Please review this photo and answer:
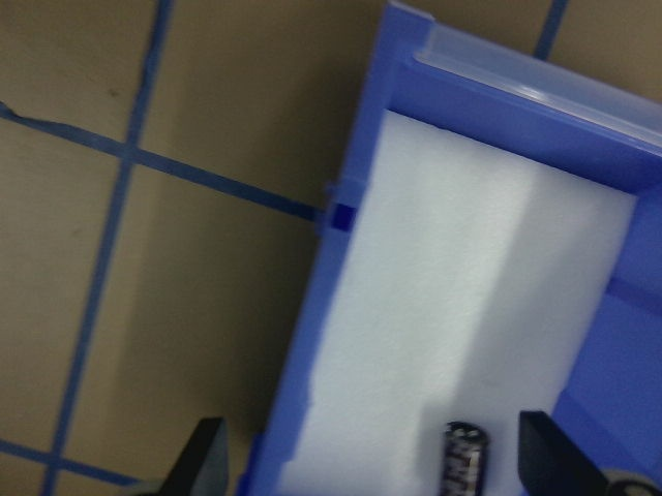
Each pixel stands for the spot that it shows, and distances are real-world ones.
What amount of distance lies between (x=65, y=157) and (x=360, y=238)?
19.0 cm

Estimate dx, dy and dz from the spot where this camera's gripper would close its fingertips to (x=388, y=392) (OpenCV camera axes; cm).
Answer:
(2.5, 4.3, 17.6)

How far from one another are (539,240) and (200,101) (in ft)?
0.774

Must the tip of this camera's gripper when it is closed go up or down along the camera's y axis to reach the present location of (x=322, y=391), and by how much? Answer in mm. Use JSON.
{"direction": "down", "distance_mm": 42}

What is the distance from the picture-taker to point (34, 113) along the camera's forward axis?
0.291 metres

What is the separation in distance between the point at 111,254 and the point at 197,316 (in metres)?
0.068

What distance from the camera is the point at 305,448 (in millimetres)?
342

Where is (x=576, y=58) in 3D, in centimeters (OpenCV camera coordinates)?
(15.1, -11.7, 30.0)

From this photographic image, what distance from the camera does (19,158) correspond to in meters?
0.293

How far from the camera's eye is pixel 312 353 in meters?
0.243

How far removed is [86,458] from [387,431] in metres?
0.214

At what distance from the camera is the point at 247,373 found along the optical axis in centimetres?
32.8

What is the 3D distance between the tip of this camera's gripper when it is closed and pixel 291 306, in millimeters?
168

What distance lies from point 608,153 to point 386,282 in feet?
0.501

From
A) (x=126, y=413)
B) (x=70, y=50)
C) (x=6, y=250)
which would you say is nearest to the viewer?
(x=70, y=50)

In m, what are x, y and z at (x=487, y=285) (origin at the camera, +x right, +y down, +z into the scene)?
(0.102, 0.028, 0.324)

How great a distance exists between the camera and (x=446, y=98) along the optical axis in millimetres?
264

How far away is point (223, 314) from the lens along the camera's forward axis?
31.9cm

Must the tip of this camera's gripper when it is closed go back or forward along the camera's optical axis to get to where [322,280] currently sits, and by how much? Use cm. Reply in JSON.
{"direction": "forward", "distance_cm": 7.2}

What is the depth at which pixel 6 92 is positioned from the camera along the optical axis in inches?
11.26

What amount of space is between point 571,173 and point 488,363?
14.0cm

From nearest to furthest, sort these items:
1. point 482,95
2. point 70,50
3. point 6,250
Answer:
point 482,95 → point 70,50 → point 6,250

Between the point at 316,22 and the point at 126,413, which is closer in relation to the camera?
the point at 316,22

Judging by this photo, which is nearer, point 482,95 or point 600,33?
point 482,95

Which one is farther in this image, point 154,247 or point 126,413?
point 126,413

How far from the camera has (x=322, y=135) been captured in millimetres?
301

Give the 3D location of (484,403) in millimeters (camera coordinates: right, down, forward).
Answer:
(104, 112, 337)
